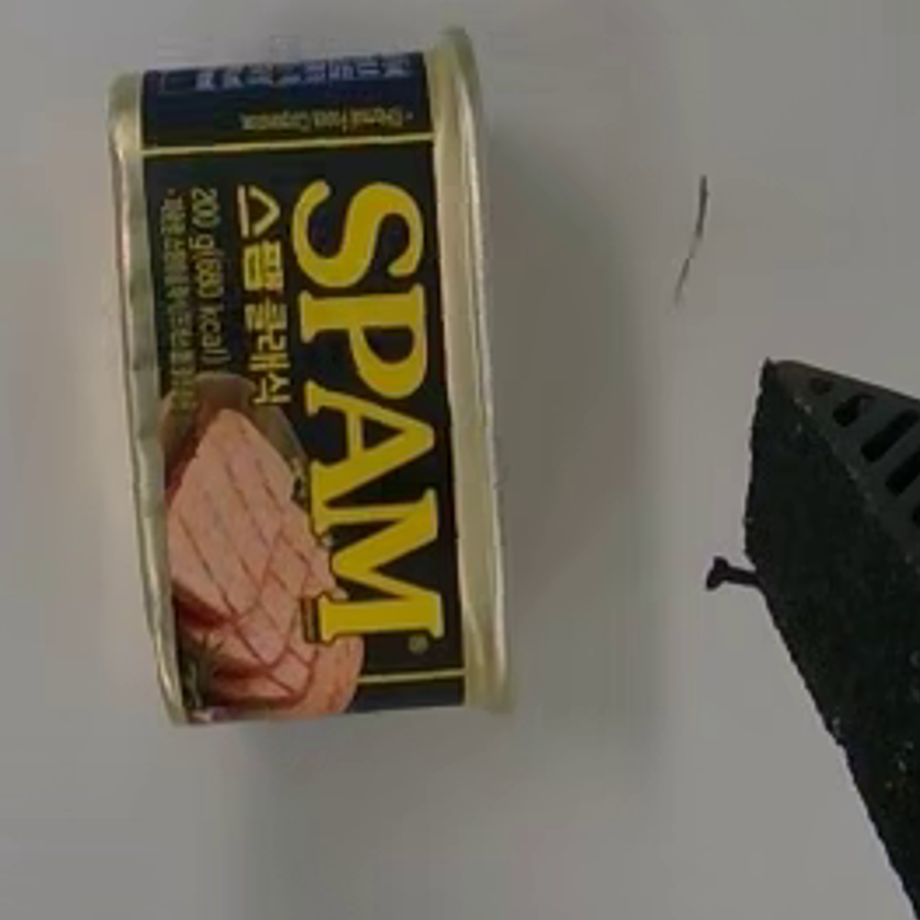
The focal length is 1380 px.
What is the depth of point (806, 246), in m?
0.248
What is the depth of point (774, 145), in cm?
24.7
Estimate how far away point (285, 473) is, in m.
0.190
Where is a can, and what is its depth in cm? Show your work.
Position in the image: (299, 201)
Endpoints: (292, 66), (327, 715)
Apparent size = sqrt((327 - 292)^2 + (715 - 66)^2) = 650 px
Physical size: about 9.2 cm
Distance = focal length * physical size / apparent size = 1380 * 9.2 / 650 = 19.5 cm
